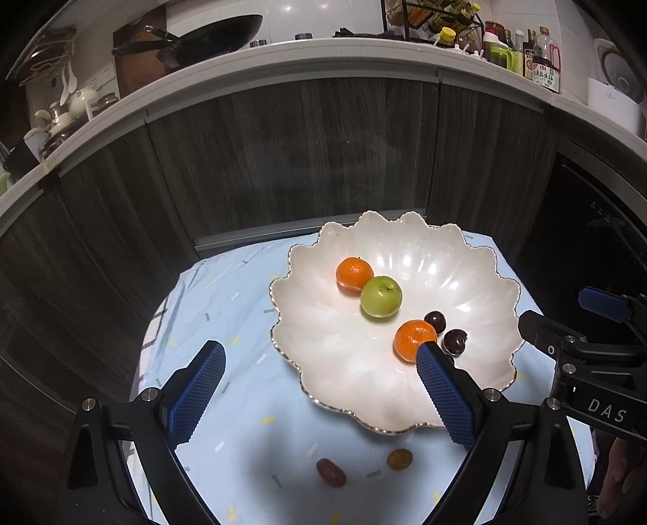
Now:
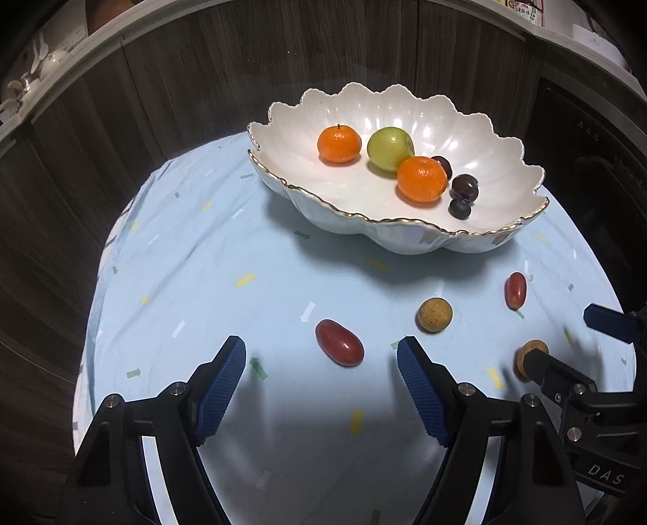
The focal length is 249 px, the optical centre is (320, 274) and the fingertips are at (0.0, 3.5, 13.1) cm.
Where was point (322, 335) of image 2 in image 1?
[320, 467]
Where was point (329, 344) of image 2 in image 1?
[324, 473]
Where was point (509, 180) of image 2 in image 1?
[497, 332]
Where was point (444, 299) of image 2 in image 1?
[408, 450]
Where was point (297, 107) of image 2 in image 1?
[315, 245]
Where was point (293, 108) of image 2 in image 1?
[312, 247]
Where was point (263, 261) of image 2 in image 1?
[282, 406]
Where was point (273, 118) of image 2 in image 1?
[293, 263]
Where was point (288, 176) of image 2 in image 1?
[300, 333]
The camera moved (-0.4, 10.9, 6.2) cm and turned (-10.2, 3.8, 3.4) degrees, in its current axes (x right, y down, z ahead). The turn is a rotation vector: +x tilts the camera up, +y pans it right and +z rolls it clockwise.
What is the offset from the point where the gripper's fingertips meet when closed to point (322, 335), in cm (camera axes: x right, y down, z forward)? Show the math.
Match in image 1: (320, 467)
Lens distortion: too large to triangulate
Depth: about 14.4 cm
Right of the camera = (x - centre x) * depth / focal length = (322 - 320) * 14.4 / 249 = 0.1 cm
Down from the camera = (y - centre y) * depth / focal length = (335 - 274) * 14.4 / 249 = 3.5 cm
Offset = (right, down, depth) - fingertips = (0.1, 3.5, 14.4) - (0.0, 3.5, 13.1) = (0.1, 0.0, 1.3) cm
If I closed now, would that point be between the fingertips? maybe
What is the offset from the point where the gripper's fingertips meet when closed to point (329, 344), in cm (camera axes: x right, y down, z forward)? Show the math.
Match in image 1: (324, 473)
Lens distortion: too large to triangulate
Depth: about 14.0 cm
Right of the camera: about 0.6 cm
Down from the camera: about 4.1 cm
Offset = (right, down, depth) - fingertips = (0.6, 4.1, 14.0) - (0.0, 3.5, 13.1) = (0.6, 0.6, 0.9) cm
If I closed now, would that point be between the fingertips? maybe
